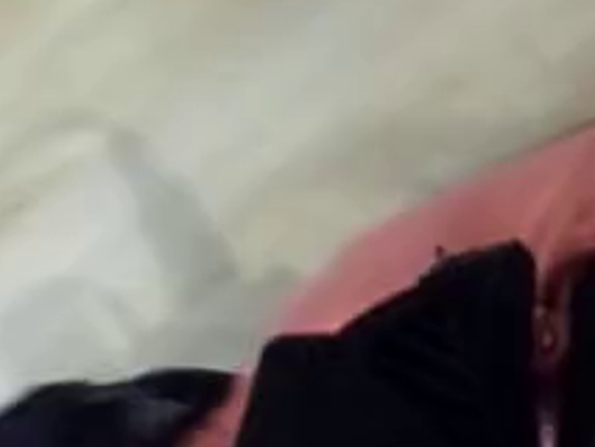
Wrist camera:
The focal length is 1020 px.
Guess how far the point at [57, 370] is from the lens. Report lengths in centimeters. 49.3
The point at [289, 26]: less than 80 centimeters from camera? yes
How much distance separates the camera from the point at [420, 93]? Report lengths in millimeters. 370
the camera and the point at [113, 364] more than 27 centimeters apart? yes
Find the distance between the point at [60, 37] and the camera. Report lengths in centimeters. 46.4
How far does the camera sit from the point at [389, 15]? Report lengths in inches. 14.7
